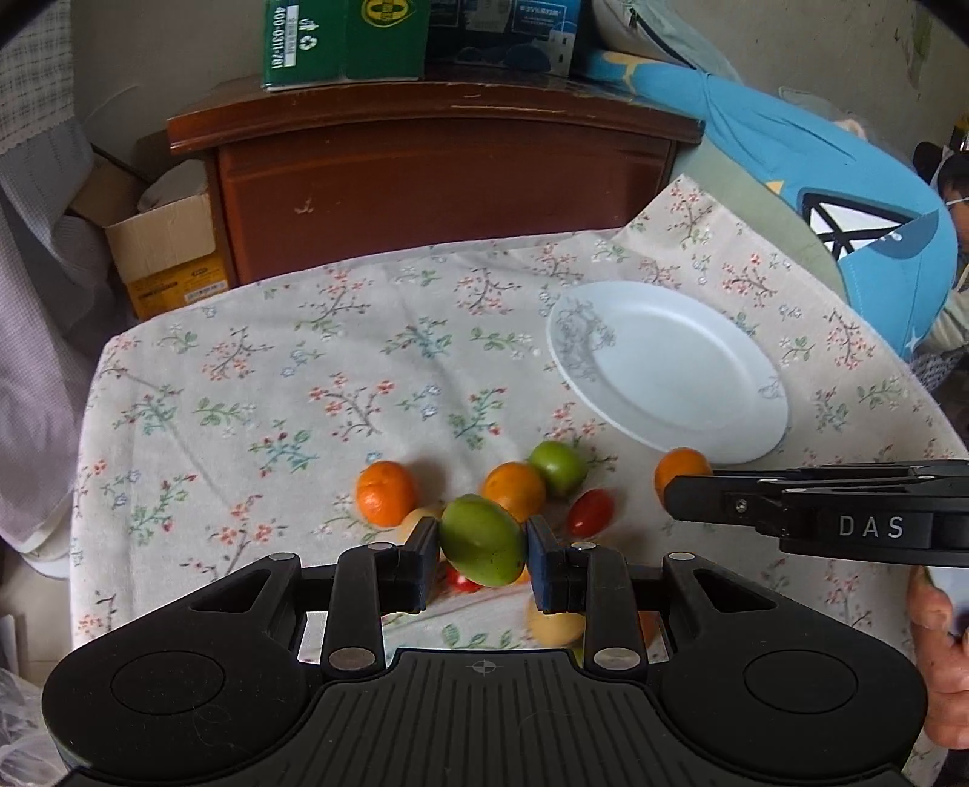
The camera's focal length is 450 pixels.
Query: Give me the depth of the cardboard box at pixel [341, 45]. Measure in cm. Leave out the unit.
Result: 21.6
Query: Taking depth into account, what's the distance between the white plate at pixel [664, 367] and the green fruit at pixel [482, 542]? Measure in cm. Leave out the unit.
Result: 25.1
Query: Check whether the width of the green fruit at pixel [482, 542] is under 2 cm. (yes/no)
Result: no
